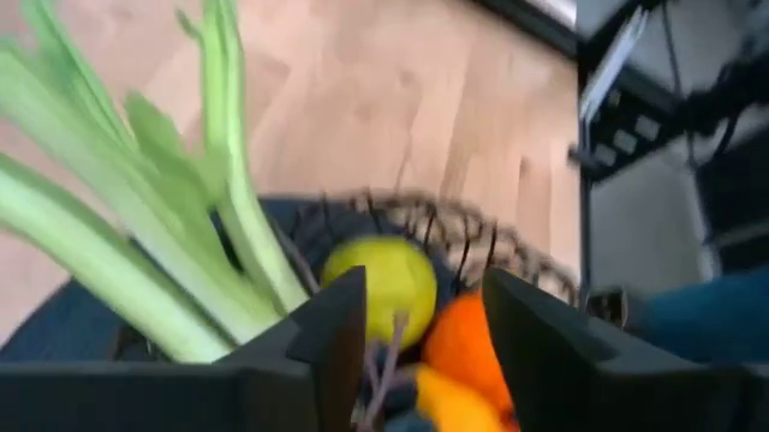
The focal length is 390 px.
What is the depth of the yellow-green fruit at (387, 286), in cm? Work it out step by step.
Actual size ≈ 6.9 cm
Endpoints: (351, 242), (425, 331)
Apparent size = √((425 - 351)² + (331 - 242)²) = 116 px
Distance from the camera = focal length · actual size / apparent size = 390 · 6.9 / 116 = 23.2 cm
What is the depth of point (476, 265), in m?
0.29
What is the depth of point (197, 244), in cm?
14.3
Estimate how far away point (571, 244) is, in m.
0.44
